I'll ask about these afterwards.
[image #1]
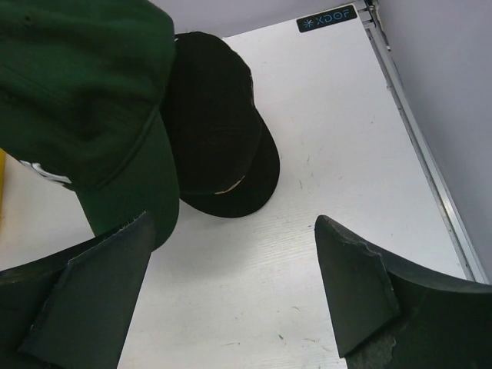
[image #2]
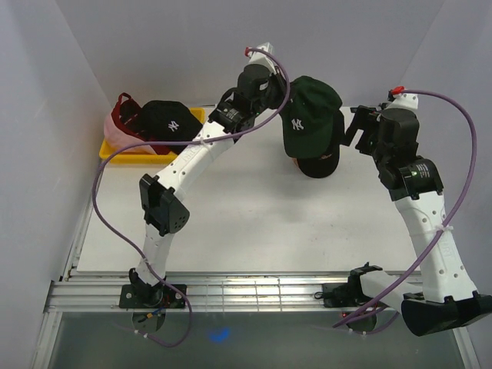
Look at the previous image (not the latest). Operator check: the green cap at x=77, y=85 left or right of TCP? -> left
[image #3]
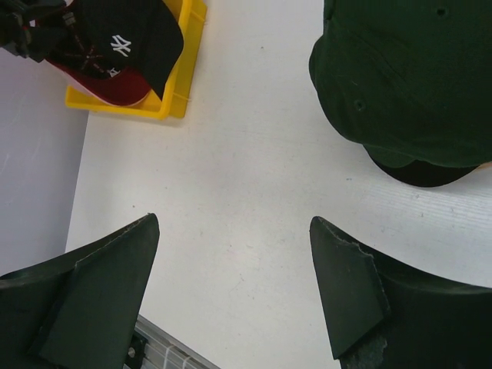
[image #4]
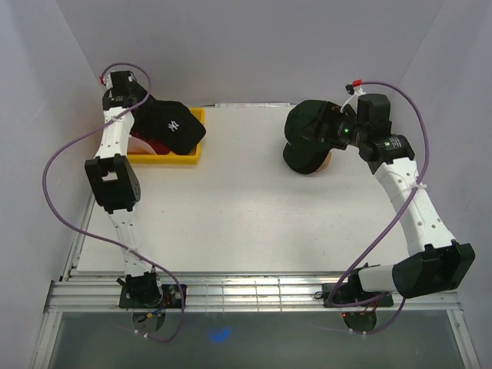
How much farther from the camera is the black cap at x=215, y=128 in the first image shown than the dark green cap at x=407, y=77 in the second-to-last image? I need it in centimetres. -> 13.8 cm
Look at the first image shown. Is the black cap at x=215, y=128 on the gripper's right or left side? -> left
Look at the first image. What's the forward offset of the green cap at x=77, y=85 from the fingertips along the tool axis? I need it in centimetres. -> around 10.0 cm
